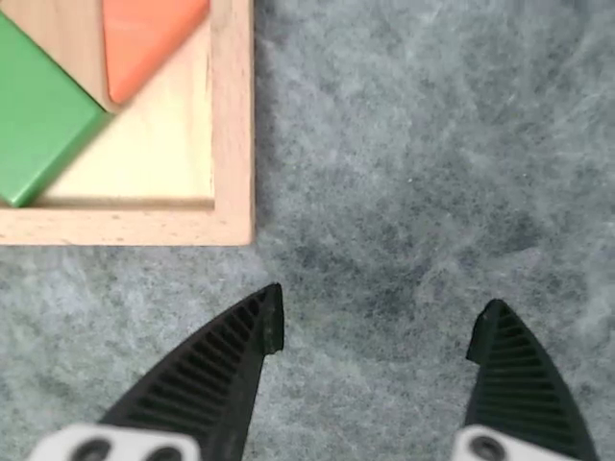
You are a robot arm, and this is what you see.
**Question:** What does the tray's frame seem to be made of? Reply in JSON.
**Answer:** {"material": "wood"}

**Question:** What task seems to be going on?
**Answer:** A gripper seems to be working on a wooden shape puzzle.

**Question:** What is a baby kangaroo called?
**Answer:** A joey

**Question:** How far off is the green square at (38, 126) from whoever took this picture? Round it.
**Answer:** 11cm.

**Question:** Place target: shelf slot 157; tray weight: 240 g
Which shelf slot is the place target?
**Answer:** Slot 157

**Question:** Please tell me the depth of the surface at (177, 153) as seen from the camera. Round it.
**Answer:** 12cm from the camera.

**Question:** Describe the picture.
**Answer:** A black two-fingered gripper is above a mottled grey surface, with the corner of a wooden tray holding green, orange and plain wood pieces at the upper left.

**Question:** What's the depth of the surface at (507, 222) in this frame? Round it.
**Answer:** Roughly 13cm.

